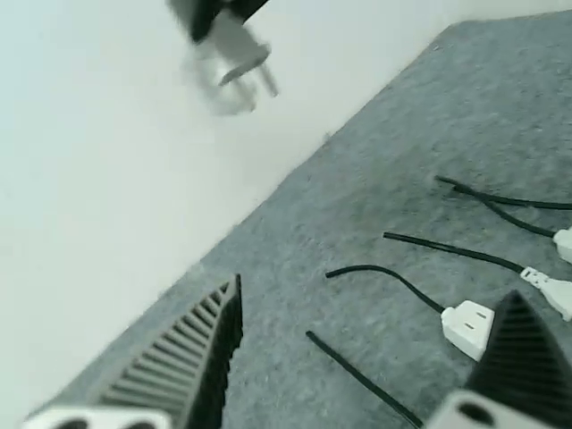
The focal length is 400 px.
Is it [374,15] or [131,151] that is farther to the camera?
[374,15]

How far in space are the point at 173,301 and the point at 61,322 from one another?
123 millimetres

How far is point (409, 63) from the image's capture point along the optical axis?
1.927ft

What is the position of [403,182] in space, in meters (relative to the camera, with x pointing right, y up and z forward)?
(0.116, 0.030, 0.390)

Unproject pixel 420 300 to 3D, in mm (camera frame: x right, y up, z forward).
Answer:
(100, -63, 295)

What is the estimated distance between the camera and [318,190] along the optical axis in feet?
1.477

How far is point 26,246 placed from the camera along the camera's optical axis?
1.322ft

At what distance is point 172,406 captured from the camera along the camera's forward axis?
0.246 feet

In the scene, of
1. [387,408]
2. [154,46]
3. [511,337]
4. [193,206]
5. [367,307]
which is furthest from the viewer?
[193,206]

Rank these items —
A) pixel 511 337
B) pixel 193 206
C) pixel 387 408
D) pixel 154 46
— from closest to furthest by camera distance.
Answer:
pixel 511 337 < pixel 387 408 < pixel 154 46 < pixel 193 206

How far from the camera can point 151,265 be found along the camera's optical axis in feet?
1.574

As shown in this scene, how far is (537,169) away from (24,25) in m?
0.450

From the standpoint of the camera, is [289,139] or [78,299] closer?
[78,299]

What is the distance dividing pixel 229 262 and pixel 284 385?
168 mm

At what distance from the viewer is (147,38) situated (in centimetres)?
40.7

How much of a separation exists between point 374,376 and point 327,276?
0.098m

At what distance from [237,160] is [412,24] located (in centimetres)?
31.9

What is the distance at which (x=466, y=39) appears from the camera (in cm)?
51.1

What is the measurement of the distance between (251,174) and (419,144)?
20.9 cm

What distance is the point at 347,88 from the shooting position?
551 mm

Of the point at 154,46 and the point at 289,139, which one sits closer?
the point at 154,46

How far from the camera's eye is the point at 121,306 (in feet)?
1.548

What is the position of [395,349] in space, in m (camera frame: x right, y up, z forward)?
(0.078, -0.093, 0.280)
